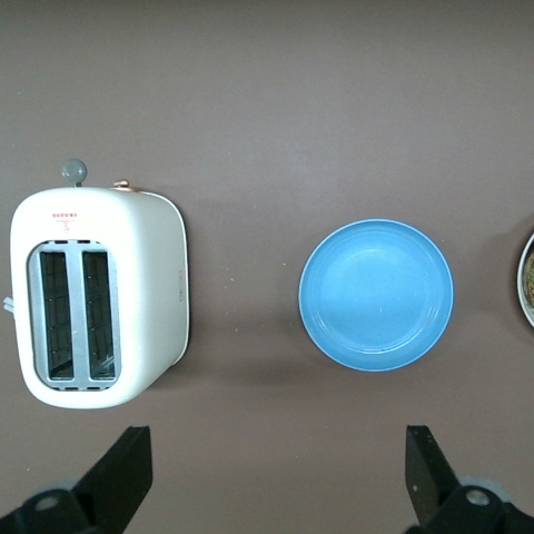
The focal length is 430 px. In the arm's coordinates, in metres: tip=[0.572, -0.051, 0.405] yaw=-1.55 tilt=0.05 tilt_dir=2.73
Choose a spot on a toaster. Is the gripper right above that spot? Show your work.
Toaster: pixel (99, 306)
Spot straight below the gripper: (306, 277)
Offset right in the picture ≈ -0.211 m
Offset up in the picture ≈ -0.007 m
Picture right, in the arm's axes = (cos(yaw), sin(yaw)) = (cos(-1.55), sin(-1.55)) = (0.021, -1.000)
Picture up, in the arm's axes = (-sin(yaw), cos(yaw)) = (1.000, 0.021)
Move = offset right × picture right + offset up × picture up = -0.211 × (0.021, -1.000) + (-0.007) × (1.000, 0.021) = (-0.011, 0.211) m
New position = tip + move = (0.572, -0.051) + (-0.011, 0.211) = (0.561, 0.160) m
Length of the move = √((-0.011)² + 0.211²) = 0.211 m
Lined up (within 0.02 m)? 0.211 ≥ 0.02, so no
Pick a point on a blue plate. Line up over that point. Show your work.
Blue plate: pixel (376, 294)
Spot straight below the gripper: (306, 277)
Offset right in the picture ≈ 0.092 m
Offset up in the picture ≈ -0.027 m
Picture right, in the arm's axes = (cos(yaw), sin(yaw)) = (cos(-1.55), sin(-1.55)) = (0.021, -1.000)
Picture up, in the arm's axes = (-sin(yaw), cos(yaw)) = (1.000, 0.021)
Move = offset right × picture right + offset up × picture up = 0.092 × (0.021, -1.000) + (-0.027) × (1.000, 0.021) = (-0.025, -0.093) m
New position = tip + move = (0.572, -0.051) + (-0.025, -0.093) = (0.547, -0.144) m
Length of the move = √((-0.025)² + (-0.093)²) = 0.096 m
Lined up already (within 0.02 m)? 0.096 ≥ 0.02, so no
